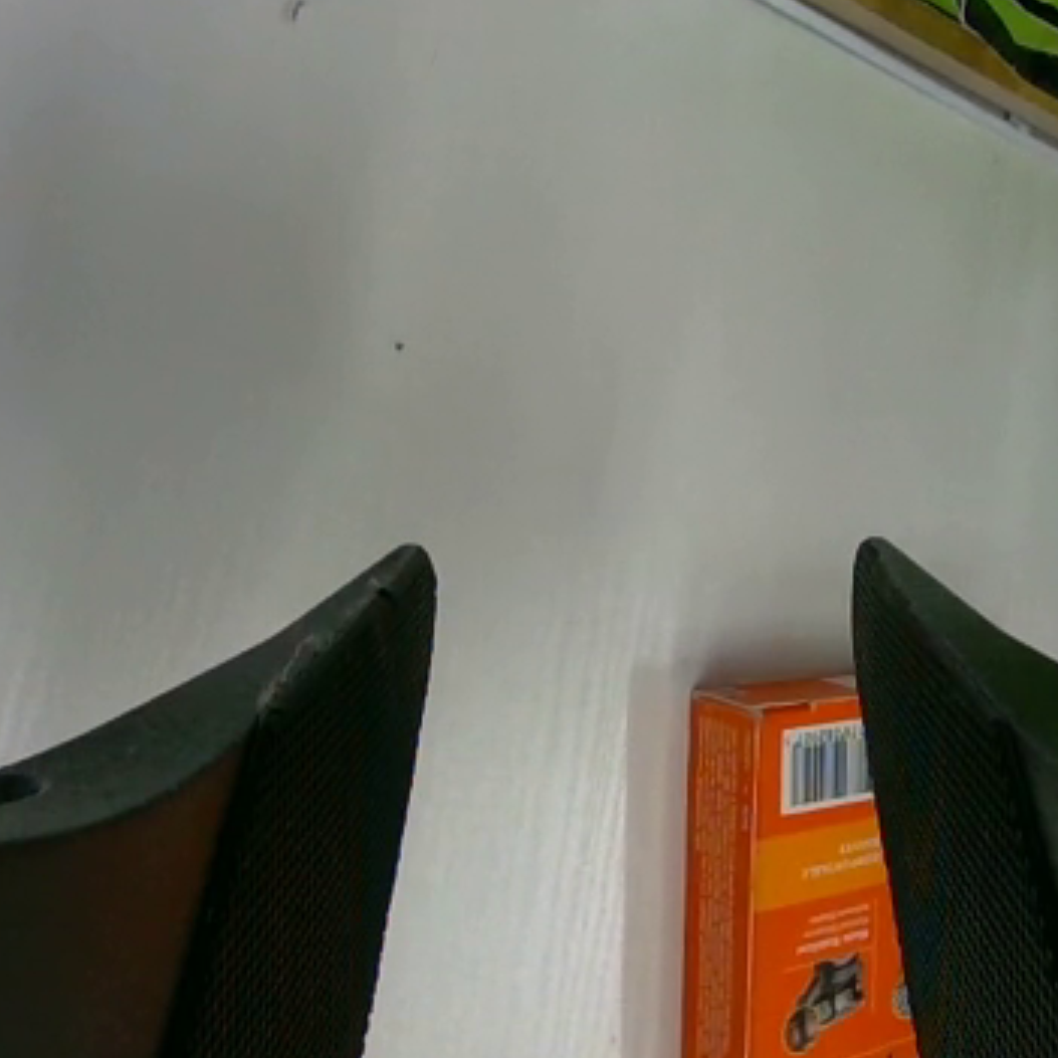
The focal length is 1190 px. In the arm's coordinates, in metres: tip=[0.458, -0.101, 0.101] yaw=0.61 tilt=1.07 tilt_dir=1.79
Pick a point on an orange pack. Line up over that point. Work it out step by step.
Orange pack: at (797, 1047)
Spot straight below the gripper: (370, 546)
Gap right in the image: about 0.088 m
Gap up in the image: about -0.107 m
Image right, in the arm's axes = (cos(yaw), sin(yaw)) = (cos(0.61), sin(0.61)) = (0.820, 0.573)
Image up, in the arm's axes = (-sin(yaw), cos(yaw)) = (-0.573, 0.820)
Move = gap right * image right + gap up * image up = 0.088 * (0.820, 0.573) + (-0.107) * (-0.573, 0.820) = (0.133, -0.037) m
New position = tip + move = (0.458, -0.101) + (0.133, -0.037) = (0.591, -0.138) m
Length of the move = sqrt(0.133^2 + (-0.037)^2) = 0.138 m
Lined up to begin with (within 0.02 m)? 0.138 >= 0.02, so no
